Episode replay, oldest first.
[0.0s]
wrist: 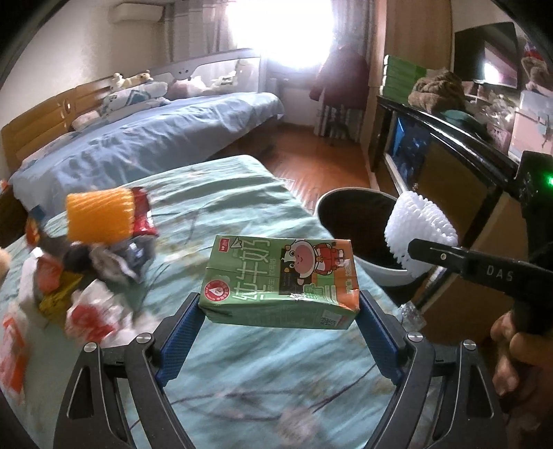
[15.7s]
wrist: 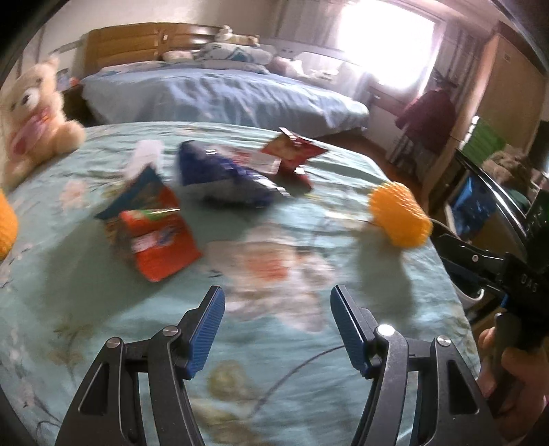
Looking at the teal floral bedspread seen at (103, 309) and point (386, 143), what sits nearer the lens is the teal floral bedspread seen at (103, 309).
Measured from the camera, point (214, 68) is one hundred nineteen centimetres away.
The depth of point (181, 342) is seven centimetres.
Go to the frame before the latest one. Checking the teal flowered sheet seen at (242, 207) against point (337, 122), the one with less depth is the teal flowered sheet seen at (242, 207).
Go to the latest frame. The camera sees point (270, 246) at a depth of twenty centimetres.
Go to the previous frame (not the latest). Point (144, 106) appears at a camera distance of one hundred five centimetres.
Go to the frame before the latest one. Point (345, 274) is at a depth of ten centimetres.
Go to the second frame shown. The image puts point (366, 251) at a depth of twenty-two centimetres.
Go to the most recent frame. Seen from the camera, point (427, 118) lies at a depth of one hundred thirty-seven centimetres.
